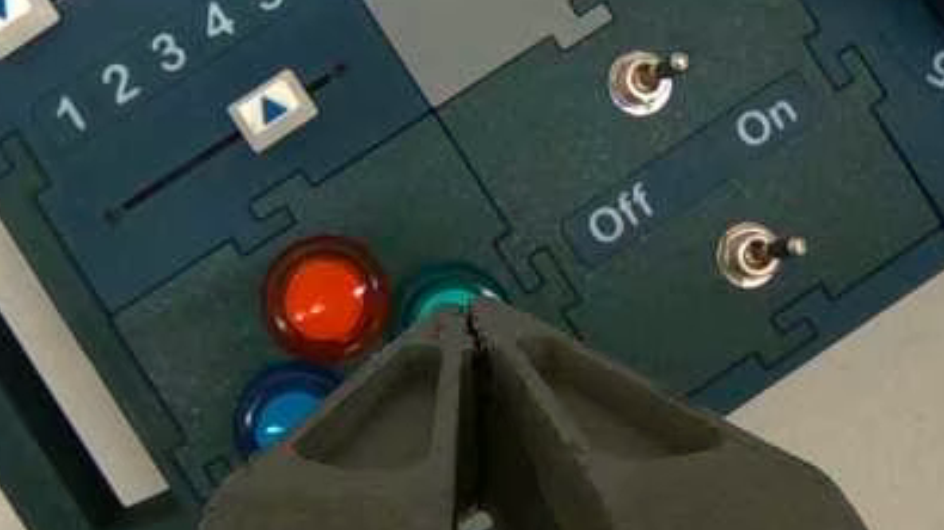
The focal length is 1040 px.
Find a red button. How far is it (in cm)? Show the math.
Position in the image: (328, 285)
Edge pixels: (264, 299), (388, 299)
Size in the image = 388 - 264 = 124 px
Real size ≈ 3.1 cm
Depth = focal length * real size / size in the image = 1040 * 3.1 / 124 = 26.0 cm
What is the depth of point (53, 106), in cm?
26.8
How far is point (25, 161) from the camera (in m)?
0.268
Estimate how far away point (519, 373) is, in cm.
10.8
